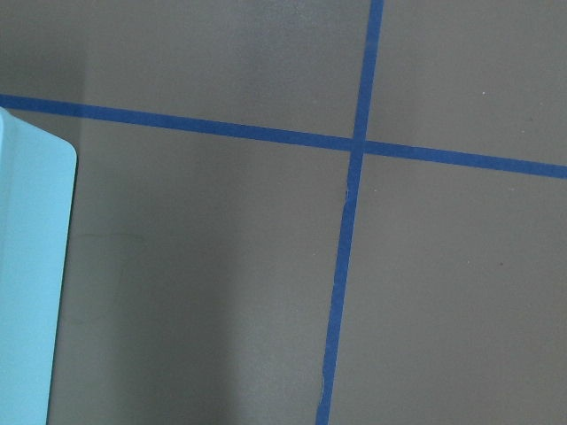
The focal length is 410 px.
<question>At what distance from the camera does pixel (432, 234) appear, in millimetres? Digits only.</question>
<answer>334</answer>
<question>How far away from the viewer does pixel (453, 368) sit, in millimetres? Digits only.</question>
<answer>340</answer>
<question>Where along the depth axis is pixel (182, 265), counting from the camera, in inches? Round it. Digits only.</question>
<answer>13</answer>
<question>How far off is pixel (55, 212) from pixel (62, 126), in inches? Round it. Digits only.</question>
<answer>3</answer>
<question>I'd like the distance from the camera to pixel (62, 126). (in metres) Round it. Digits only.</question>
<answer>0.32</answer>
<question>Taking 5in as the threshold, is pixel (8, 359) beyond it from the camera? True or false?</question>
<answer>True.</answer>
